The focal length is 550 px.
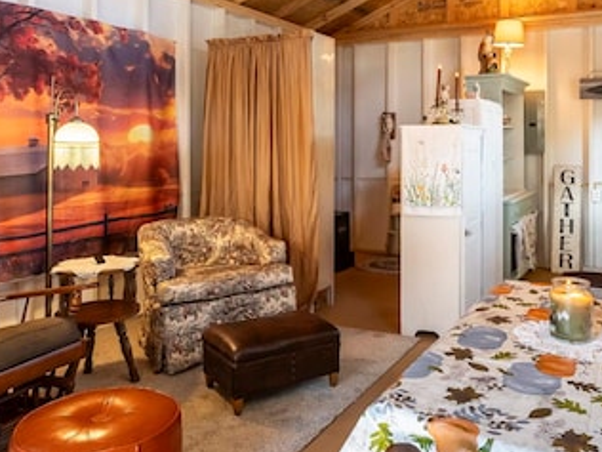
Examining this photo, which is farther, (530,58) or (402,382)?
(530,58)

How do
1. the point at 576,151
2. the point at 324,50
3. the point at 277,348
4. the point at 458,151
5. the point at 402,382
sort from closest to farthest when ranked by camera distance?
the point at 402,382
the point at 277,348
the point at 458,151
the point at 324,50
the point at 576,151

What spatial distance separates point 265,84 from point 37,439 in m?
3.26

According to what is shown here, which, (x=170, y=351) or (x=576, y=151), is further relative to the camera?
(x=576, y=151)

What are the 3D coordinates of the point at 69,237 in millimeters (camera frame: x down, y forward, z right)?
(59, 4164, -1648)

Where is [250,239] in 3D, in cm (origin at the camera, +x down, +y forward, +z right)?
(9, 434, -37)

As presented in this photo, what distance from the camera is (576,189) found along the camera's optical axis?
5.87m

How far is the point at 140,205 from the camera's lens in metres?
4.68

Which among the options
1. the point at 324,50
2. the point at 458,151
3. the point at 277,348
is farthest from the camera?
the point at 324,50

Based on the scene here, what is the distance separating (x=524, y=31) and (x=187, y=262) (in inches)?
185

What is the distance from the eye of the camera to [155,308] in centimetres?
362

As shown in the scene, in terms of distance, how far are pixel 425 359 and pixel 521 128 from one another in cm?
490

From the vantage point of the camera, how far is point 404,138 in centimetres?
400

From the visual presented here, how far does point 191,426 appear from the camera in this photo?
9.82 feet

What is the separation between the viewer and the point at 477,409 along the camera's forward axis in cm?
124

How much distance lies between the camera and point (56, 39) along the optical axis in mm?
3931

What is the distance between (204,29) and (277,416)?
3.77m

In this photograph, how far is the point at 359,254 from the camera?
24.1 ft

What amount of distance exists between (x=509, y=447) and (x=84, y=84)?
12.9ft

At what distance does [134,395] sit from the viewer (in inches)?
93.1

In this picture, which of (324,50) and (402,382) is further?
(324,50)

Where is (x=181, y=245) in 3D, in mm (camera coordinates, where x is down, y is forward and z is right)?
(120, 4166, -857)

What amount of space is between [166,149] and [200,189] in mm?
531
